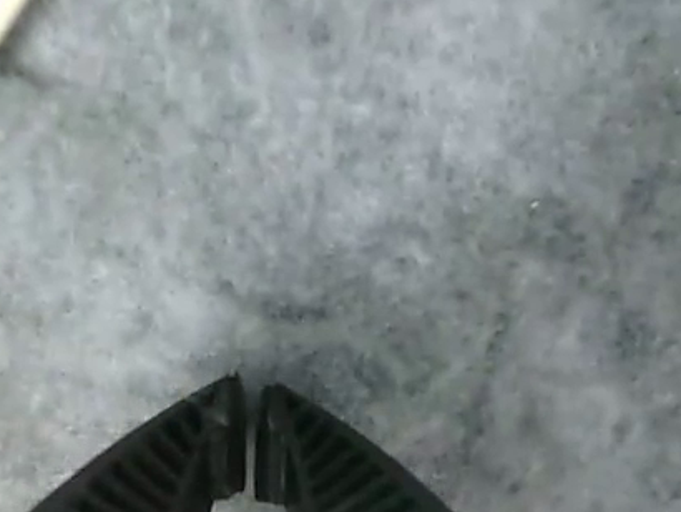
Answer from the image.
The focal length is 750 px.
- I want to know how far the spot at pixel (50, 459) is from the spot at pixel (479, 280). [m]
- 0.075m
- How far away from the viewer does the spot at pixel (146, 40) sit, in m?
- 0.112m
- Is the spot at pixel (45, 27) less than 0.06m from the camera?
- no
- Tell me the distance between the camera and the spot at pixel (421, 378). [m]
- 0.121m
- Is the spot at pixel (27, 366) out past 0.05m from the camera?
- yes
